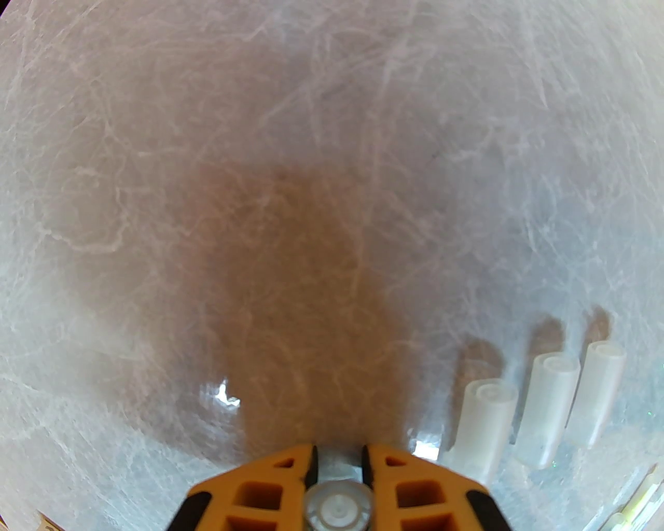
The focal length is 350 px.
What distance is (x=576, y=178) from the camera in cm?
7.8

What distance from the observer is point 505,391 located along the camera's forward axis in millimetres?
86

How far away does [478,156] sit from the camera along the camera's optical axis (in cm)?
7.7

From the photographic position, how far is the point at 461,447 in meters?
0.090

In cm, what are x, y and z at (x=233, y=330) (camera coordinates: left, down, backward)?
(2.4, 1.3, -8.3)

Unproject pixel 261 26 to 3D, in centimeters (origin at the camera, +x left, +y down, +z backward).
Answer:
(1.7, -6.3, -6.8)

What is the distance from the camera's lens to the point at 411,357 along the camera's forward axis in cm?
8.7

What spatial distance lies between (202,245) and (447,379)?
72 mm

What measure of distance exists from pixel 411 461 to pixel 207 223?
76 millimetres

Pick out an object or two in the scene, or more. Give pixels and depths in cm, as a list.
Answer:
- pale pen cap (337,508): 6.0 cm

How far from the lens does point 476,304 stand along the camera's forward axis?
0.277 ft

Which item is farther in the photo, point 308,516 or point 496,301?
point 496,301

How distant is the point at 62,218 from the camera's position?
75 mm

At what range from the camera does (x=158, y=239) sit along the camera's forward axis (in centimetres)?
7.8

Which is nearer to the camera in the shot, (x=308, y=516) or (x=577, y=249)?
(x=308, y=516)

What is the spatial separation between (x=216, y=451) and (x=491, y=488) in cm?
9.7

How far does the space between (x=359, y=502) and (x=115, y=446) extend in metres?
0.086
